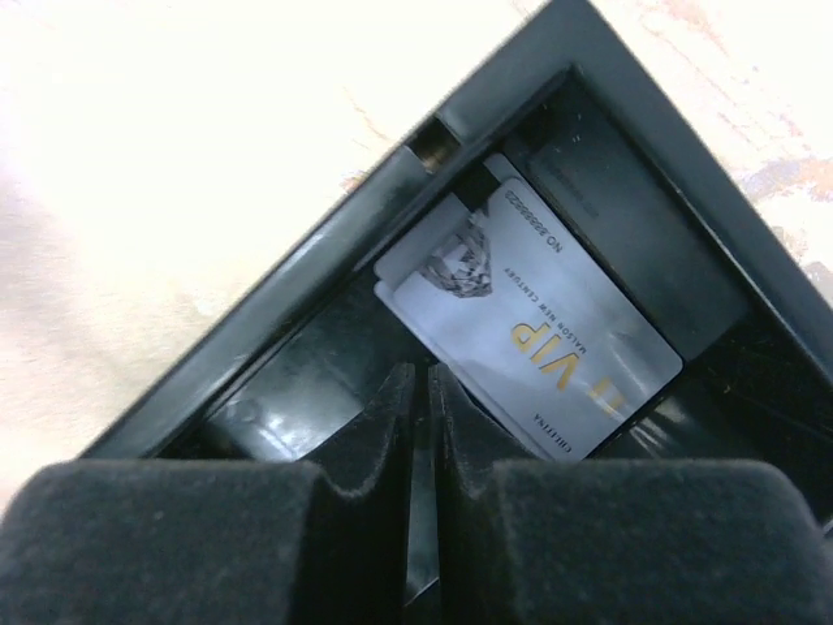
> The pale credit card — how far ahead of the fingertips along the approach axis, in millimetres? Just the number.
24
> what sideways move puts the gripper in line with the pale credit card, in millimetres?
28 right
